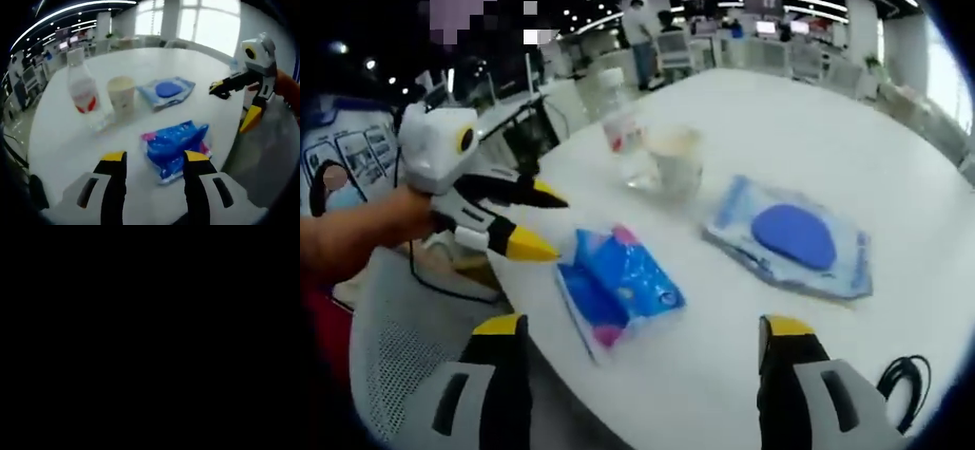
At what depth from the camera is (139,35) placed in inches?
127.02

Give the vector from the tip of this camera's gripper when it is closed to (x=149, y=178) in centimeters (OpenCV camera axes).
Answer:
(-0.5, 6.6, 1.6)

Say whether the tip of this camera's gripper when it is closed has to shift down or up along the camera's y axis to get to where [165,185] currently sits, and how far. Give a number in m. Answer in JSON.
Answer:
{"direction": "down", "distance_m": 0.076}

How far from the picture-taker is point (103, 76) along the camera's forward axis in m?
0.404

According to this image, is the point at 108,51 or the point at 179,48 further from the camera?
the point at 108,51

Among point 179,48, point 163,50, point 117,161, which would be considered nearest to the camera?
point 117,161

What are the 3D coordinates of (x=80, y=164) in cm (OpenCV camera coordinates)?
(-14.5, 10.7, 13.4)

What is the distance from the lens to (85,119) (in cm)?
21.8

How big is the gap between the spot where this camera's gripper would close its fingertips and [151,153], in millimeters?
21

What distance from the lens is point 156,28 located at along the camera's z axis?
258.4 cm

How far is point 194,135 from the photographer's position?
171 millimetres

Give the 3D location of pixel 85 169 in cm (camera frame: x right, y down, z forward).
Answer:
(-13.1, 11.3, 12.9)

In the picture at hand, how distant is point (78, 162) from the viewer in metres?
0.135

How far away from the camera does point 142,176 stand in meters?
0.143

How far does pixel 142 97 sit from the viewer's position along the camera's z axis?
303 mm

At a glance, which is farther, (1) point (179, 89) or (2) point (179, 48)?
(2) point (179, 48)

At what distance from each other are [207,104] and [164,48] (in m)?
1.255

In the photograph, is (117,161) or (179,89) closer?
(117,161)

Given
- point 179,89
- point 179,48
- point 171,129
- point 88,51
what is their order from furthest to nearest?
point 88,51 → point 179,48 → point 179,89 → point 171,129

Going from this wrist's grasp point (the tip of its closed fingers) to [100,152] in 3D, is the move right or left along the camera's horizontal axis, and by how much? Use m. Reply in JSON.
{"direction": "left", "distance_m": 0.103}

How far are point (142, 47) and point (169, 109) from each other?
2585 mm

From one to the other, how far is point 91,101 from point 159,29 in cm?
357.2

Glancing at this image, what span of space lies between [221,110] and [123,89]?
319 mm

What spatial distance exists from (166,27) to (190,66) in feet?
9.233

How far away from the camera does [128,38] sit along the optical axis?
101.31 inches

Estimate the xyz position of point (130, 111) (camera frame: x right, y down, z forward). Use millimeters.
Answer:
(-58, 2, 243)

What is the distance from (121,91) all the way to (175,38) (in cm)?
303.3
